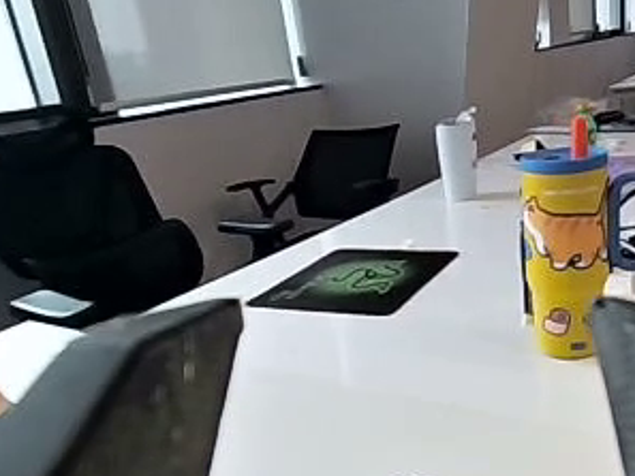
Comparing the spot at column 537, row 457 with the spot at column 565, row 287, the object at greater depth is the spot at column 565, row 287.
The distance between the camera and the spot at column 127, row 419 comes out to 2.8 inches.
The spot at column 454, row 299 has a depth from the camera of 33.8 inches.
